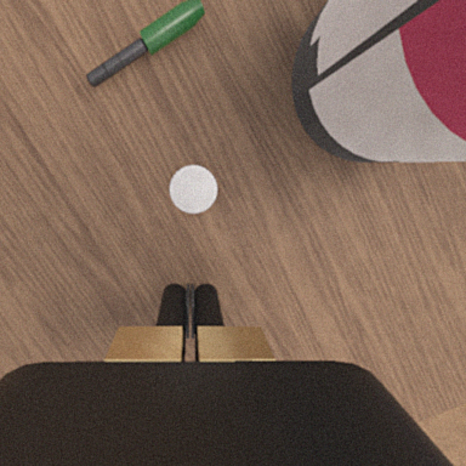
> What's the move from fingertips to the coin at (193, 189), per gripper axis?
right 2 mm, then up 58 mm, then back 1 mm
> How should I move — left/right, up/down — so the gripper aims at the can at (404, 80)?
right 49 mm, then up 89 mm
> What's the lateral misalignment of the plug at (151, 39) relative to the jaws?
left 16 mm
> What is the distance between the camera and the can at (404, 80)?
66 mm
> To point my fingers straight at the plug at (151, 39), up or down in my image?
up
